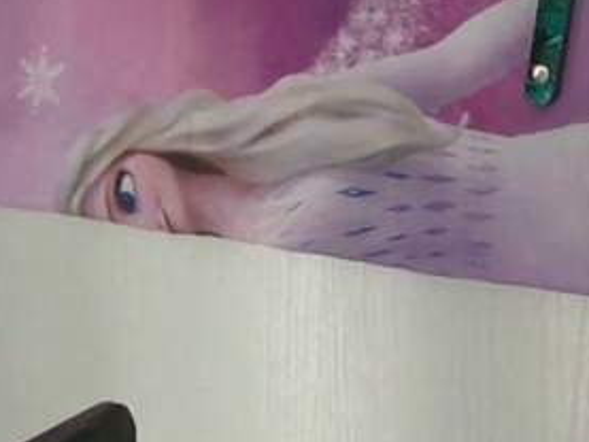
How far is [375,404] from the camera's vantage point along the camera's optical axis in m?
0.358

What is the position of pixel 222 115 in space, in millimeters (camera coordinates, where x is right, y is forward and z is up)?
(-31, 389, 47)

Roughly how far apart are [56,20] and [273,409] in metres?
0.223

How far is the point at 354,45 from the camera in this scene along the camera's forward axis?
1.157ft

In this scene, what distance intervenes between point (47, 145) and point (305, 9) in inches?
6.33

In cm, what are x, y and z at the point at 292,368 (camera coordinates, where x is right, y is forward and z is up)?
(-0.1, 38.0, -6.8)

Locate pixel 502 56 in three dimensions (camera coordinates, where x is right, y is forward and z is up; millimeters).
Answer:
(80, 319, 63)

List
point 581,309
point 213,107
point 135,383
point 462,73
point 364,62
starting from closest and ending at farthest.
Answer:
point 581,309, point 462,73, point 364,62, point 213,107, point 135,383

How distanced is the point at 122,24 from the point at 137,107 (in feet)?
0.132

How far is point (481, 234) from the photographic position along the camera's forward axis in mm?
325

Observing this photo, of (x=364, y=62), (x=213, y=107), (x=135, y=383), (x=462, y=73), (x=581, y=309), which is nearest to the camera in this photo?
(x=581, y=309)

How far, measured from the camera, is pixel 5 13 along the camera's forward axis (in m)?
0.462

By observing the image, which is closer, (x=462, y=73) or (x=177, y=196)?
(x=462, y=73)

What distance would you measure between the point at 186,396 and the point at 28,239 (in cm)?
12.6

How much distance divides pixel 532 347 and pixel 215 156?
0.545 ft

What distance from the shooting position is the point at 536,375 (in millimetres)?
318

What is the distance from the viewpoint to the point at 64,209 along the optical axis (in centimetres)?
44.0

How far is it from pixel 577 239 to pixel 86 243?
252 mm

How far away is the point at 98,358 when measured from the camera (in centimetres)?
44.2

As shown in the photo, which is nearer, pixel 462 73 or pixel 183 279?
pixel 462 73

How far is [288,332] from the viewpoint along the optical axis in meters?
0.380

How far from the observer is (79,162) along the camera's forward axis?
0.432m
